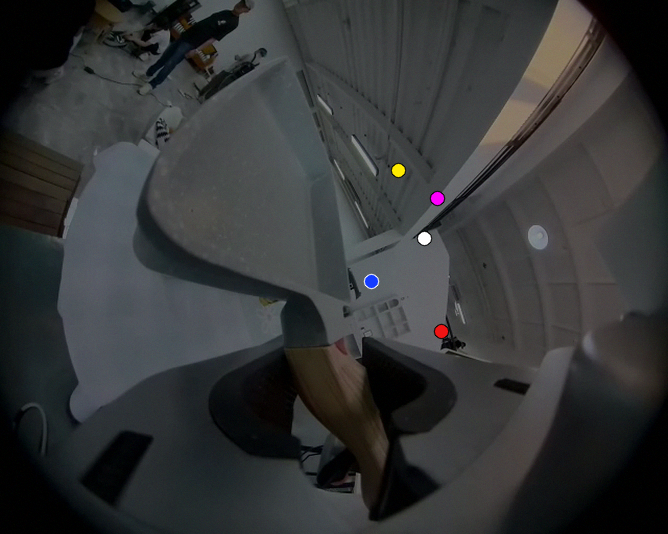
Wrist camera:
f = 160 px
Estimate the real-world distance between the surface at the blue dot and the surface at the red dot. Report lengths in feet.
7.8 feet.
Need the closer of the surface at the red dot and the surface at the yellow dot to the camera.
The surface at the yellow dot.
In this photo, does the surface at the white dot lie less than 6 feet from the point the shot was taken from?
No.
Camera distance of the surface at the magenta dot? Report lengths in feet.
5.1 feet.
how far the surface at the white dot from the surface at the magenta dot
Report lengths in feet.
9.0 feet.
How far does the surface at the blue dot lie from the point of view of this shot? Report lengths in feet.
12.8 feet.
